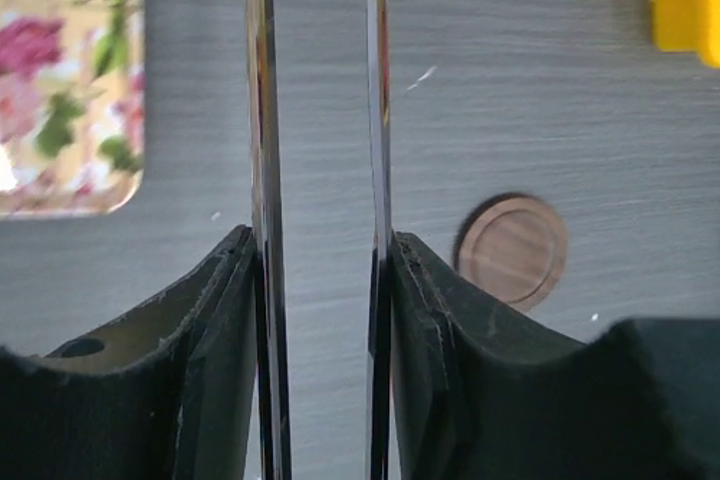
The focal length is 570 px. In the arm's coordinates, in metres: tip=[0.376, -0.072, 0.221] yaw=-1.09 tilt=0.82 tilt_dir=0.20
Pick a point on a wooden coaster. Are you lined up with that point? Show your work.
Wooden coaster: at (512, 245)
Where the gripper would land if it went straight down: (235, 167)
Gap right in the image ≈ 0.194 m
Gap up in the image ≈ -0.061 m
Image right, in the arm's axes = (cos(yaw), sin(yaw)) = (cos(-1.09), sin(-1.09)) = (0.462, -0.887)
Image up, in the arm's axes = (-sin(yaw), cos(yaw)) = (0.887, 0.462)
Move = gap right · image right + gap up · image up = 0.194 · (0.462, -0.887) + (-0.061) · (0.887, 0.462) = (0.036, -0.200) m
Target = tip + move = (0.376, -0.072) + (0.036, -0.200) = (0.412, -0.272) m
Length of the move = √(0.036² + (-0.200)²) = 0.203 m
Lined up (within 0.02 m)? 0.203 ≥ 0.02, so no
